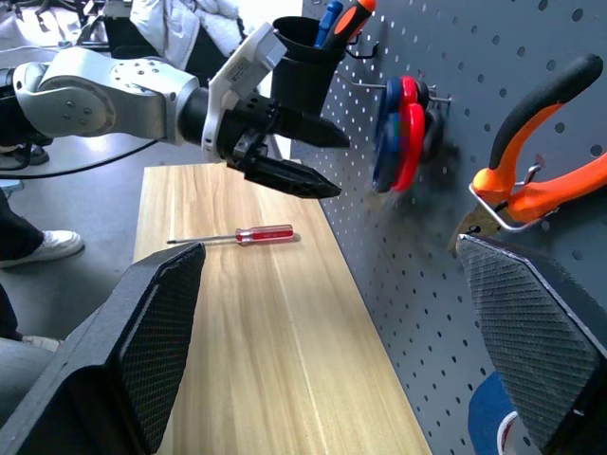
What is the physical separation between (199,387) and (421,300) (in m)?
0.239

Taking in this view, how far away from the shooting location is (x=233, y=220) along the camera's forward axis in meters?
0.588

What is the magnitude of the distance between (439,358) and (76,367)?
1.111 feet

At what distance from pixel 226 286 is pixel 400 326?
0.729ft

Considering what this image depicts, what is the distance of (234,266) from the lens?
512 mm

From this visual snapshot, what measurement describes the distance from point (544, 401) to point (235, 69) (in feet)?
0.955

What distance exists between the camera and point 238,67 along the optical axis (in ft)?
0.964

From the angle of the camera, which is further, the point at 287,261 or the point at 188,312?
the point at 287,261

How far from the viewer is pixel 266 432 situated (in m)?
0.352

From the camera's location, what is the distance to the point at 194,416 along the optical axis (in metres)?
0.359

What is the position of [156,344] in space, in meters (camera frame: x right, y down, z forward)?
(-0.027, 0.022, 0.071)

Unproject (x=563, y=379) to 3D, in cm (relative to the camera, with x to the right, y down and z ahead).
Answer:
(4.6, 2.7, 6.5)

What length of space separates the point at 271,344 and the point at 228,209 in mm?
259

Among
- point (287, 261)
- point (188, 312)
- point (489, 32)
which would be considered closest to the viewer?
point (188, 312)

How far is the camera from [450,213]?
0.980 ft

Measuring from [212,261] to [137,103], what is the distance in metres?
0.252

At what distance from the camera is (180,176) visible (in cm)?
66.9

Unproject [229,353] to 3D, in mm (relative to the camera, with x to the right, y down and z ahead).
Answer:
(-77, 140, 412)

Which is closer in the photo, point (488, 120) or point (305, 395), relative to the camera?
point (488, 120)

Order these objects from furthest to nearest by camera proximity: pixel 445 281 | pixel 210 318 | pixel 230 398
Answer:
pixel 210 318, pixel 230 398, pixel 445 281

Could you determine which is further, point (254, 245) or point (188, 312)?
point (254, 245)

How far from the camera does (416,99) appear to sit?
0.278 meters

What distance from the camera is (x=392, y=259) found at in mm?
406
